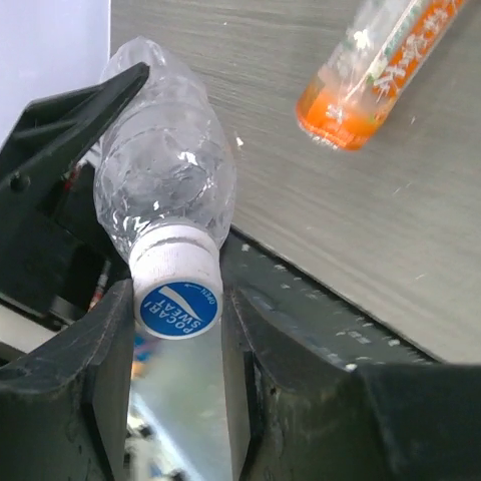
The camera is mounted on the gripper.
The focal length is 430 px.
Query: is the white cap near (174, 256) too wide for a gripper opening of 6cm? Write 1 for yes and 0 for no.
Result: 0
Query: Is the white cap near (174, 256) sitting left or right of the orange-labelled bottle near (346, 102) in the photo?
Result: left
Query: In the image, should the white cap near (174, 256) move up or down to reach the orange-labelled bottle near (346, 102)?
Result: up
Query: Would getting the orange-labelled bottle near (346, 102) to the white cap near (174, 256) involve moving it closer to the camera or farther from the camera?
Result: closer
